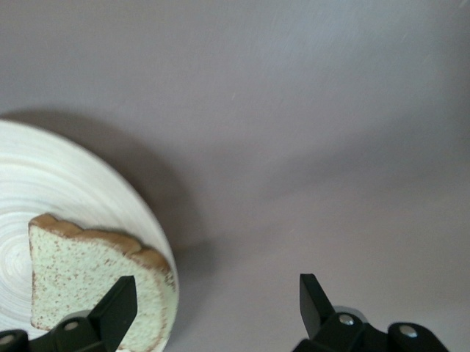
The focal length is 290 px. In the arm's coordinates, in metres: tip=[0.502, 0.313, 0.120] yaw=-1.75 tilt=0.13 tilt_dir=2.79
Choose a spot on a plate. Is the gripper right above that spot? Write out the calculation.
Plate: pixel (49, 175)
Going straight down, the gripper lands at: (227, 209)
Offset right in the picture ≈ -0.153 m
Offset up in the picture ≈ 0.041 m
Picture right, in the arm's axes = (cos(yaw), sin(yaw)) = (cos(-1.75), sin(-1.75)) = (-0.178, -0.984)
Picture up, in the arm's axes = (-sin(yaw), cos(yaw)) = (0.984, -0.178)
Move = offset right · picture right + offset up · picture up = -0.153 · (-0.178, -0.984) + 0.041 · (0.984, -0.178) = (0.068, 0.143) m
Goal = tip + move = (0.502, 0.313) + (0.068, 0.143) = (0.570, 0.456) m
Length of the move = √(0.068² + 0.143²) = 0.158 m
Lined up (within 0.02 m)? 0.158 ≥ 0.02, so no
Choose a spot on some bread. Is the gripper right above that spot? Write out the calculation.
Bread: pixel (78, 262)
Going straight down, the gripper lands at: (227, 209)
Offset right in the picture ≈ -0.127 m
Offset up in the picture ≈ -0.032 m
Picture right, in the arm's axes = (cos(yaw), sin(yaw)) = (cos(-1.75), sin(-1.75)) = (-0.178, -0.984)
Picture up, in the arm's axes = (-sin(yaw), cos(yaw)) = (0.984, -0.178)
Move = offset right · picture right + offset up · picture up = -0.127 · (-0.178, -0.984) + (-0.032) · (0.984, -0.178) = (-0.009, 0.131) m
Goal = tip + move = (0.502, 0.313) + (-0.009, 0.131) = (0.493, 0.444) m
Length of the move = √((-0.009)² + 0.131²) = 0.131 m
Lined up (within 0.02 m)? 0.131 ≥ 0.02, so no
